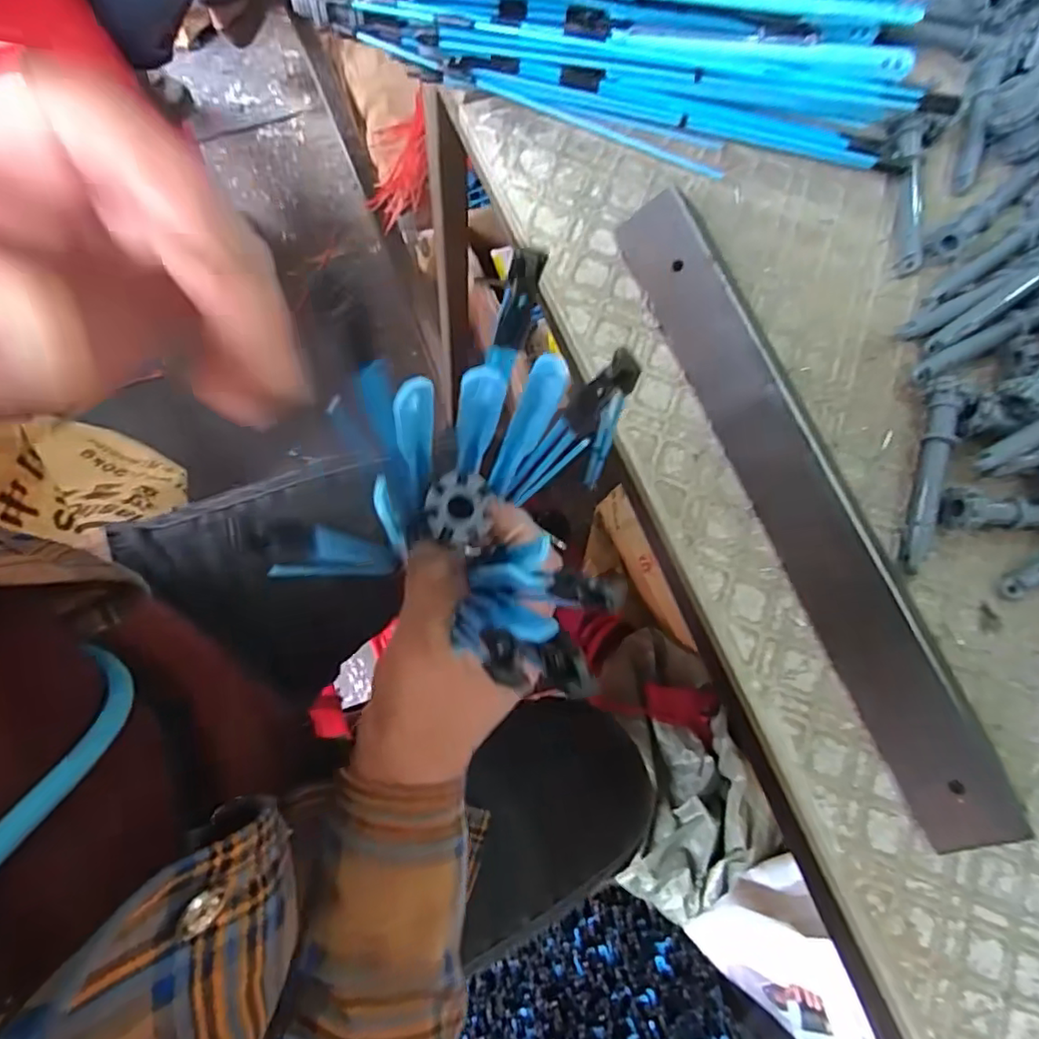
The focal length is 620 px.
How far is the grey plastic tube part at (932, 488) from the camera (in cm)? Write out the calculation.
Edge pixels: (954, 378), (904, 573)
Physical size: about 9.5 cm
Apparent size = sqrt((954 - 904)^2 + (573 - 378)^2) = 201 px
Depth = focal length * physical size / apparent size = 620 * 9.5 / 201 = 29.3 cm
